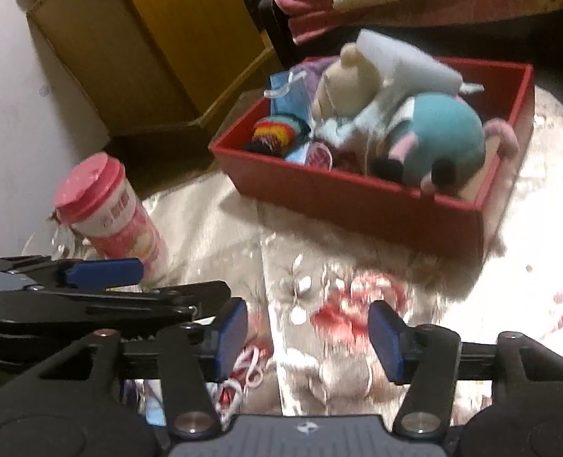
**Question:** Range to the point at 217,204? I need it in millimeters. Answer in JSON.
**Answer:** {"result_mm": 446}

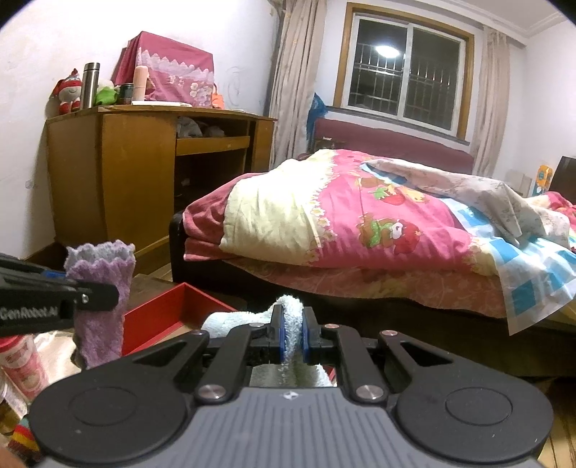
**Question:** Range to the point at 131,129? I need it in millimeters. Answer in JSON.
**Answer:** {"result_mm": 661}

